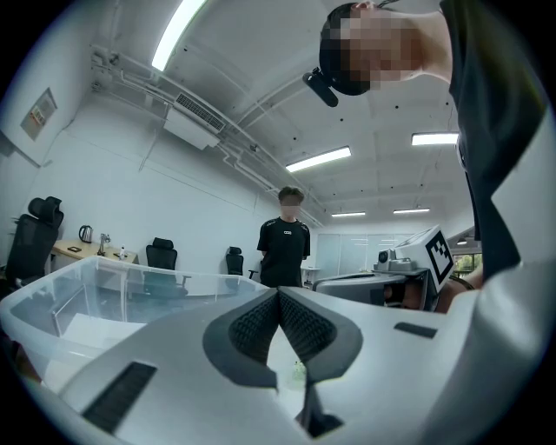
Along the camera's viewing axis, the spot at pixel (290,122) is 2.26 m out.
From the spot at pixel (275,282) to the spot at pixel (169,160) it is 2.69 m.
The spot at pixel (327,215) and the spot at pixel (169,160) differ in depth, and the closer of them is the spot at pixel (169,160).
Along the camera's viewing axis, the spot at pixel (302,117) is 2.13 m out.
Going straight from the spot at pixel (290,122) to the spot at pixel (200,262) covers 3.30 m.
